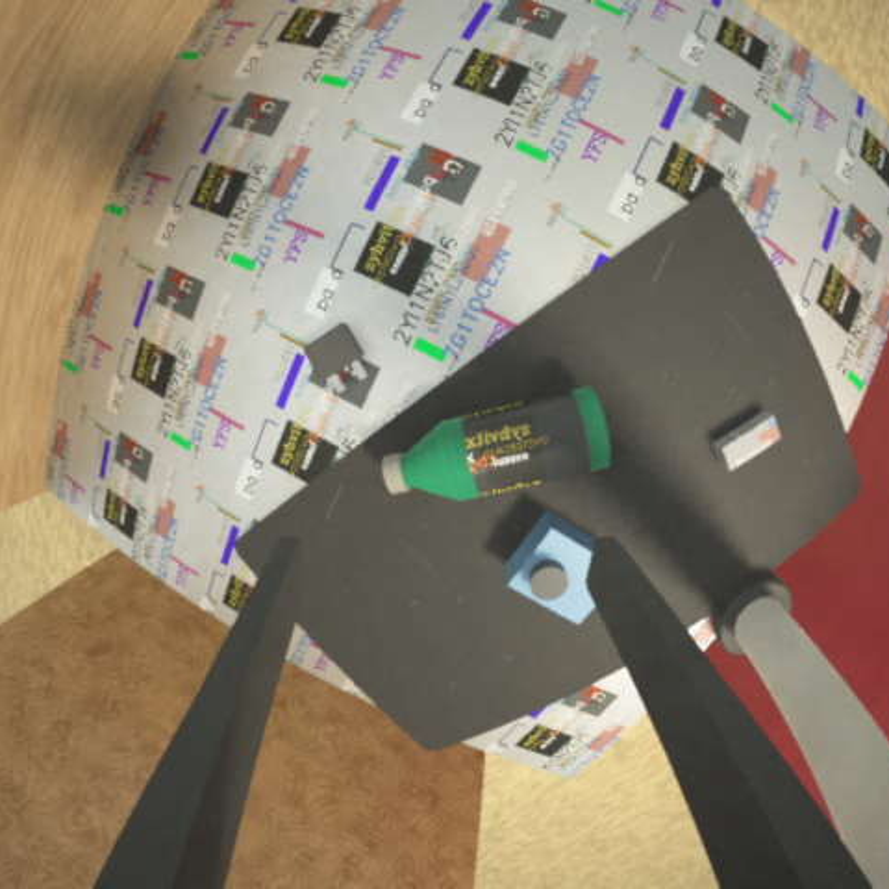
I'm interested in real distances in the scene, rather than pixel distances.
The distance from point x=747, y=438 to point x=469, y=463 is 23.7 cm.
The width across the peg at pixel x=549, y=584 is 3.0 cm.
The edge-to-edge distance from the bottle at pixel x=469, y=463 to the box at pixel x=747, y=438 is 10.7 cm.
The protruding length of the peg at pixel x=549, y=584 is 1.4 cm.
